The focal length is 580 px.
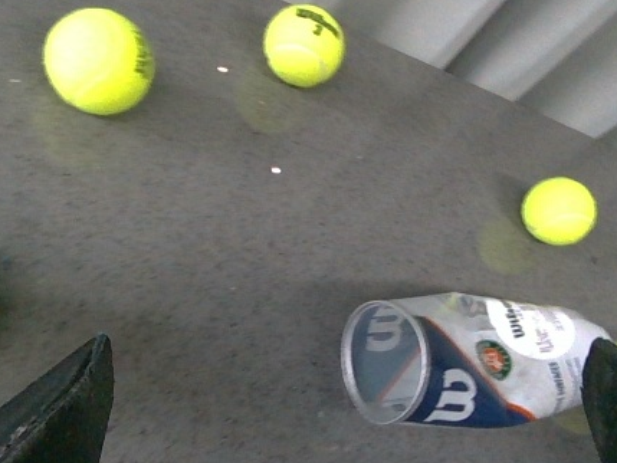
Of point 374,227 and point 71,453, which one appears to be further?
point 374,227

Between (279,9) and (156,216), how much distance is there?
30.6 centimetres

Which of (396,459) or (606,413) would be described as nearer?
(606,413)

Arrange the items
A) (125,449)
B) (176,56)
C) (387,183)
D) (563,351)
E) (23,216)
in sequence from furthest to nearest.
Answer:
(387,183)
(176,56)
(563,351)
(23,216)
(125,449)

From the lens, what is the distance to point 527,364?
335mm

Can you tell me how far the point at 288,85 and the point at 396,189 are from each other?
5.26 inches

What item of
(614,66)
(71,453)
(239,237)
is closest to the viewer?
(71,453)

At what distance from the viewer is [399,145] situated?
0.556 meters

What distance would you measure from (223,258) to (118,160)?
0.313ft

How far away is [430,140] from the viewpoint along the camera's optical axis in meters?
0.590

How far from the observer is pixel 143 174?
38.3 centimetres

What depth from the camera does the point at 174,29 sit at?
48.0cm

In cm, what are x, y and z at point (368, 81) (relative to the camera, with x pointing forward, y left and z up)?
(59.2, -6.1, 15.4)

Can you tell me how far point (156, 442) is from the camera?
29.8 cm

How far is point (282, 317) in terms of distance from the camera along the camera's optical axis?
1.242 ft

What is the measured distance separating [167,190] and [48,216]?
81mm

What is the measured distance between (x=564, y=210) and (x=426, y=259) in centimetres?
16.5

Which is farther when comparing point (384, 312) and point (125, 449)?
point (384, 312)

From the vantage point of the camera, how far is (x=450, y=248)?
50.9cm

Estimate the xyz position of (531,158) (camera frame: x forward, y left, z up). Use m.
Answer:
(0.678, -0.260, 0.085)

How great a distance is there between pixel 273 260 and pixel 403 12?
14.27 inches

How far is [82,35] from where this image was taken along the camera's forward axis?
0.342 m

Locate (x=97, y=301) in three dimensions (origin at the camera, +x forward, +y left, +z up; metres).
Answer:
(0.320, 0.119, -0.039)
